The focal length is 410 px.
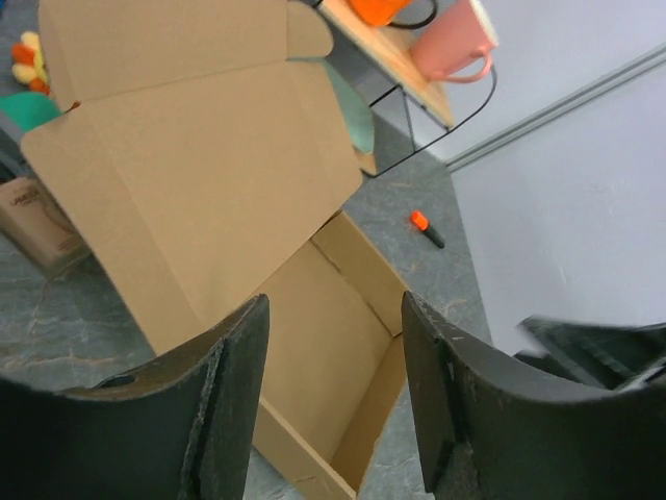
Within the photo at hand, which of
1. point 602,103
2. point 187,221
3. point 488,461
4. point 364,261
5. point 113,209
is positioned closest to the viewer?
point 488,461

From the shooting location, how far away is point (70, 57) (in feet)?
0.802

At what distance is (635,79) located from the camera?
827 mm

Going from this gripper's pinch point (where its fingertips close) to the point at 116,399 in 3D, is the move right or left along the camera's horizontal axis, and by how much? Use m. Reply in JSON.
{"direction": "left", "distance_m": 0.027}

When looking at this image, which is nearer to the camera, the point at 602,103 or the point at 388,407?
the point at 388,407

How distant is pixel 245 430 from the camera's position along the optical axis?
0.111 m

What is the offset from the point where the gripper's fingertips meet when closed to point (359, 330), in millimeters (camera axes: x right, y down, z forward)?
(30, 88, 400)

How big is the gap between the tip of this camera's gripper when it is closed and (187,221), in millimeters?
198

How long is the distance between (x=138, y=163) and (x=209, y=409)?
247mm

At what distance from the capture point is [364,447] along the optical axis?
0.400m

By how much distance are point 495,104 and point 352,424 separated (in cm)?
75.5

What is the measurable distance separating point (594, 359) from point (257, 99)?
36.2cm

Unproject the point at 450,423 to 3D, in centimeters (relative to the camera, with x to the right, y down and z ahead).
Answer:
(2.3, 3.6, 8.4)

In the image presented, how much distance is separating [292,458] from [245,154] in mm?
267

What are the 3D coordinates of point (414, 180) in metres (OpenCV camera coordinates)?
(0.160, -0.149, 0.859)

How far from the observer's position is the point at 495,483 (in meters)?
0.066

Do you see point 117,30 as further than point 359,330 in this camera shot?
No

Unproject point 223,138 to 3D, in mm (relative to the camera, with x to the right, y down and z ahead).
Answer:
(-99, -97, 349)

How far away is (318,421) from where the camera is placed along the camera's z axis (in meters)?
0.442

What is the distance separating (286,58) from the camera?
0.443m

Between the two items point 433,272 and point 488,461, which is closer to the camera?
point 488,461

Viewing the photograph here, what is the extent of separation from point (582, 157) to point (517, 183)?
0.139m

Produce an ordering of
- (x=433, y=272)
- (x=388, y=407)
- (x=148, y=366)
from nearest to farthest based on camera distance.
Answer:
(x=148, y=366)
(x=388, y=407)
(x=433, y=272)

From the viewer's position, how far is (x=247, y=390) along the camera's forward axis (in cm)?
11.2

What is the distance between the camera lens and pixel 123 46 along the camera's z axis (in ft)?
0.890

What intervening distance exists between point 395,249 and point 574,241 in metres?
0.412

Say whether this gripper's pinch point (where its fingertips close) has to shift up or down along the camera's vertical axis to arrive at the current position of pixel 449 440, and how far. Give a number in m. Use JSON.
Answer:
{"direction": "down", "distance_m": 0.021}
